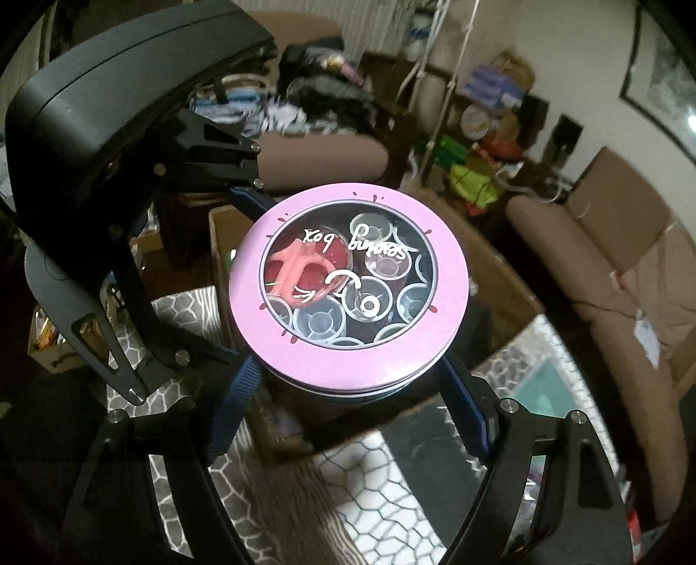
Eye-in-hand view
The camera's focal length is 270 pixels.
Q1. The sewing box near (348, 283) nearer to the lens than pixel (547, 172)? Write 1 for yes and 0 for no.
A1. 1

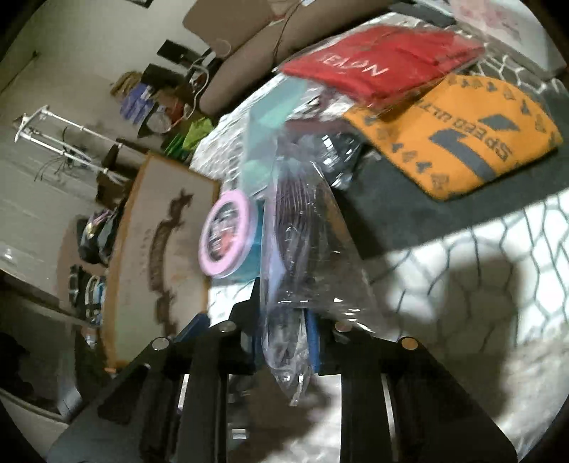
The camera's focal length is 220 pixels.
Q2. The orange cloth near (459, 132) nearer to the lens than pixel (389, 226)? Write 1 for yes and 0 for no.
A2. 1

